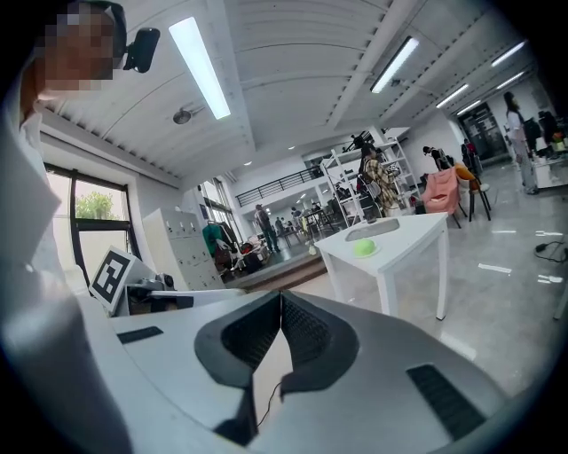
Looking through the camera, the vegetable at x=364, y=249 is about 0.55 meters away.
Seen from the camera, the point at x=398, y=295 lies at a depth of 0.42 meters.
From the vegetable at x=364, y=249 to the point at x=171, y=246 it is 2.01 meters.
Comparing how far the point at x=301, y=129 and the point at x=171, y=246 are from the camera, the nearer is the point at x=171, y=246.
